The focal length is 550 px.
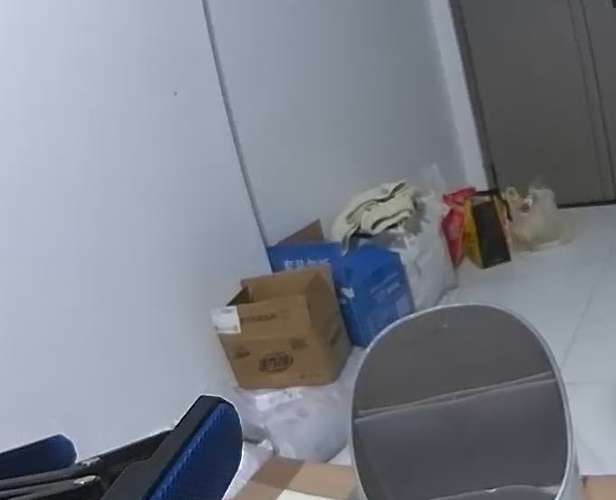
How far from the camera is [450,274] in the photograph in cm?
181.5

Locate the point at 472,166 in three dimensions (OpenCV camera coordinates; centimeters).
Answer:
(80.3, -41.3, 262.5)

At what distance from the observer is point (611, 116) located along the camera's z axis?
2.146 metres

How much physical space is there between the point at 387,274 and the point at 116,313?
0.739 m

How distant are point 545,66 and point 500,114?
0.335 metres

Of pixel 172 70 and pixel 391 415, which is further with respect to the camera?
pixel 172 70

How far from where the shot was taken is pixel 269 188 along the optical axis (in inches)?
62.66

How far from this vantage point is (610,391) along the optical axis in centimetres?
104.7

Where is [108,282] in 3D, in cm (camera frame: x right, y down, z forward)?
(-44.9, 7.1, 117.4)

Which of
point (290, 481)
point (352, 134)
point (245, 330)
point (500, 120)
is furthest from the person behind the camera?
point (500, 120)

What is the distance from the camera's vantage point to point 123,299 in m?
1.200

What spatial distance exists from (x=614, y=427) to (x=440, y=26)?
2.103 meters

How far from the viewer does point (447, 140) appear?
8.179ft

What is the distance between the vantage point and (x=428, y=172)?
2.330 m

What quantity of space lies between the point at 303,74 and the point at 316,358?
0.941m

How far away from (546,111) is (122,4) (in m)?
1.937

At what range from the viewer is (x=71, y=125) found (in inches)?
44.07

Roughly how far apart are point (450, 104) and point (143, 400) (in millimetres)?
2012

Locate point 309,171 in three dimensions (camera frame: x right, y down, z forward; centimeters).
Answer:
(0.2, -24.3, 173.2)

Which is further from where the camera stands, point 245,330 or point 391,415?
point 245,330

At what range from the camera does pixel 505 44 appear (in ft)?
7.708

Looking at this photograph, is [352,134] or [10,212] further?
[352,134]

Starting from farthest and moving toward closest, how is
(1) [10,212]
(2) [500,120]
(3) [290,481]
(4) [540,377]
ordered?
(2) [500,120] > (1) [10,212] > (3) [290,481] > (4) [540,377]
